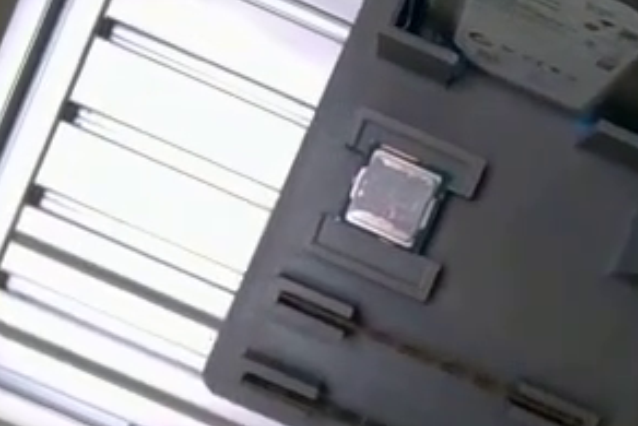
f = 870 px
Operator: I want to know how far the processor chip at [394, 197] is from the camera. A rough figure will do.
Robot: 36 centimetres
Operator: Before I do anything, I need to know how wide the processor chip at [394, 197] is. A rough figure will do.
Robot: 4 centimetres
